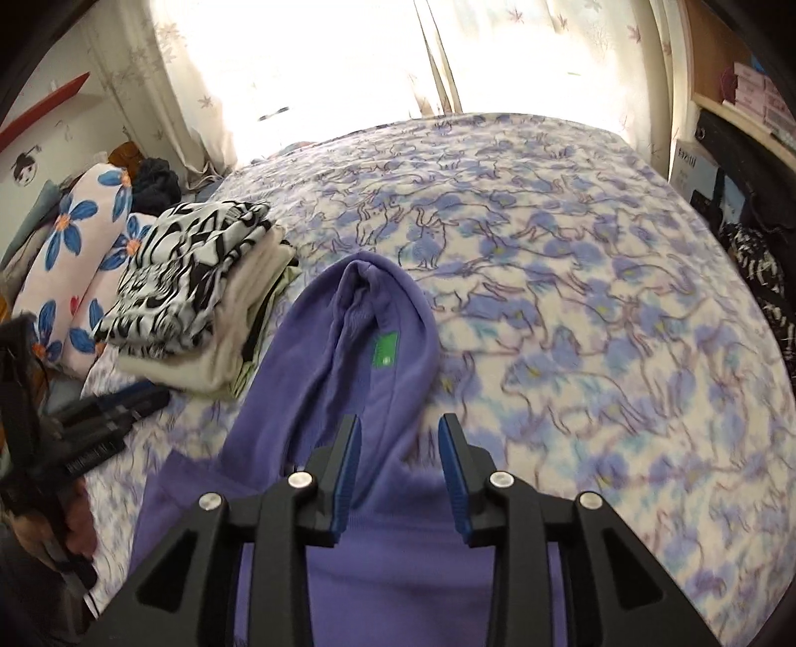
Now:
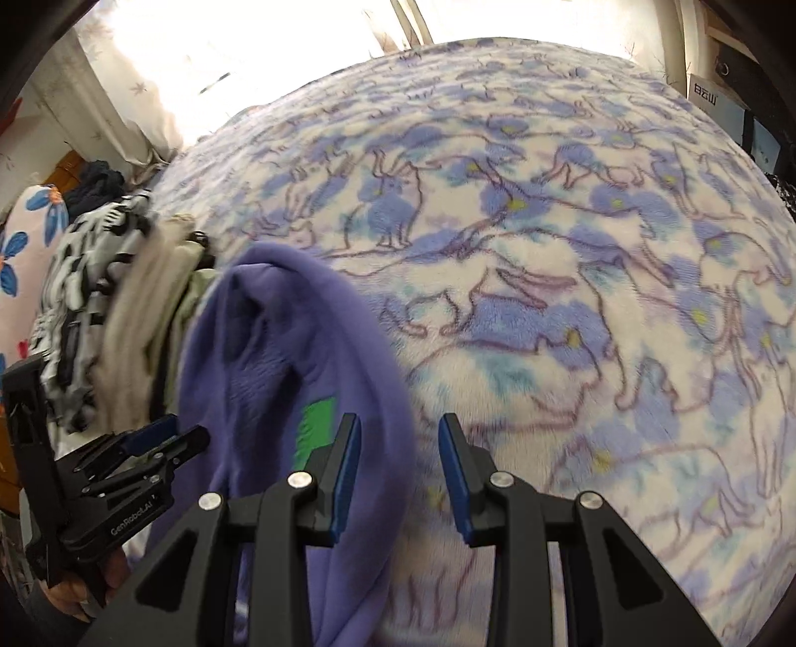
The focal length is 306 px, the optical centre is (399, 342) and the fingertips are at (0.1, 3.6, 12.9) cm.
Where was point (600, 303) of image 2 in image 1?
[536, 300]
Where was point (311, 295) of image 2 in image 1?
[391, 283]
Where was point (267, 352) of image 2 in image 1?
[363, 307]
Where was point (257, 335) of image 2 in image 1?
[359, 298]
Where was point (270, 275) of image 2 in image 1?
[372, 268]
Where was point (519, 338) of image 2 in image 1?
[491, 314]
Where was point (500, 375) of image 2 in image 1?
[480, 330]
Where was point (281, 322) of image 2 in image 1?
[375, 293]
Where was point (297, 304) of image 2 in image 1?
[383, 286]
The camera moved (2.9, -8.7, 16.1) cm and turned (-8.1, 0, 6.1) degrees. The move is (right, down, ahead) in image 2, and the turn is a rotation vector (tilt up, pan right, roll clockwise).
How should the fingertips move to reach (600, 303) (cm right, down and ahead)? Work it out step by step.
Same point in image 1: (536, 300)
Lens distortion: too large to triangulate
Depth ~ 15.6 cm
Right of the camera ~ 12.3 cm
Down from the camera ~ -2.4 cm
Offset = (right, down, depth) - fingertips = (12.3, -2.4, 15.6) - (0.1, 3.6, 12.9) = (12.2, -6.0, 2.7) cm
Between the fingers? no
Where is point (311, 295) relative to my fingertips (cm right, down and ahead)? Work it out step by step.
Same point in image 1: (391, 283)
Lens distortion: small
Corrected for the turn = (391, 283) rotated by (8.1, 0, -6.1) degrees = (382, 238)
Disparity in x = 382 - 311 = 71 px
Pixels from centre = 382 - 399 = -17 px
Depth = (focal length * move right - pixels from centre * move ahead) / disparity = (306 * 2.9 - (-17) * 16.1) / 71 = (887.4 - (-273.7)) / 71 = 1161.1 / 71 = 16.4 cm
Right of the camera = (x - centre x) * depth / focal length = (311 - 399) * 16.4 / 306 = -4.7 cm
Down from the camera = (y - centre y) * depth / focal length = (295 - 342) * 16.4 / 306 = -2.5 cm
Offset = (right, down, depth) - fingertips = (-4.7, -2.5, 16.4) - (0.1, 3.6, 12.9) = (-4.8, -6.1, 3.5) cm
Between the fingers? no
